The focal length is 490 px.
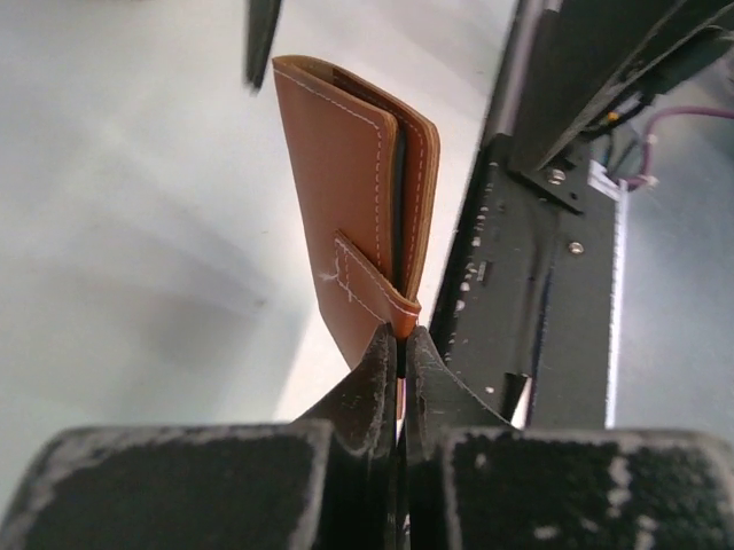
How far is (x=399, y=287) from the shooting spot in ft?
0.439

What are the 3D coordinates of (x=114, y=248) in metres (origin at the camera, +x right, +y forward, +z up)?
(-0.107, 0.219, 0.011)

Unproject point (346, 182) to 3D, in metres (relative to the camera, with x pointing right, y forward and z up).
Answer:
(-0.005, 0.139, 0.026)

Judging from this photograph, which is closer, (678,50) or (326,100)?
(326,100)

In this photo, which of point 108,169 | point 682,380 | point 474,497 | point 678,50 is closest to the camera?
point 474,497

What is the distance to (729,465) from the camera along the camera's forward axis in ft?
0.099

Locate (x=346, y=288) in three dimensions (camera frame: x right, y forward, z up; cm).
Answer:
(-0.6, 15.7, -0.4)

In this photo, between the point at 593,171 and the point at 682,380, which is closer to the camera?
the point at 682,380

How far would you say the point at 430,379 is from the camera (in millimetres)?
98

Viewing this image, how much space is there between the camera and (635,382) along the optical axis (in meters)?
0.318

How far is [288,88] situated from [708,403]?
36.9cm

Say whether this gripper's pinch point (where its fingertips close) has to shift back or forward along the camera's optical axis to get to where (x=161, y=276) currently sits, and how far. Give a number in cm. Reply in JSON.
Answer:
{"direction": "forward", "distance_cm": 7.4}

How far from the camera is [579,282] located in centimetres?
32.7

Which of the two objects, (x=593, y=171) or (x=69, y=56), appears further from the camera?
(x=593, y=171)

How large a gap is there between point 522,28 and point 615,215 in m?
0.180

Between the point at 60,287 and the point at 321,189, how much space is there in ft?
0.407

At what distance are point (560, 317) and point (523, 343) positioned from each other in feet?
0.120

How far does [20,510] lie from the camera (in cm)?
3.3

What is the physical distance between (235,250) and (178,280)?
0.097ft

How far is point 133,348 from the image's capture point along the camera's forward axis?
209mm

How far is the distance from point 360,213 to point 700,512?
11.6 cm

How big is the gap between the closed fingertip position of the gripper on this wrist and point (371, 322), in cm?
1.1

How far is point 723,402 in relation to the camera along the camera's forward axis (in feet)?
1.151

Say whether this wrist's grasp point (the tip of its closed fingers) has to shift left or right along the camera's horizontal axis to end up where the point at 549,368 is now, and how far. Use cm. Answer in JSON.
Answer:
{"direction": "right", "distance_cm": 10.0}

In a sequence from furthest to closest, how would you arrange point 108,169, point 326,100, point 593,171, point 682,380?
point 593,171 → point 682,380 → point 108,169 → point 326,100

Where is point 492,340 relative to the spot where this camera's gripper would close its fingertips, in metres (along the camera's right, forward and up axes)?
(0.062, 0.134, -0.020)

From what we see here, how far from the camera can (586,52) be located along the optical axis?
139mm
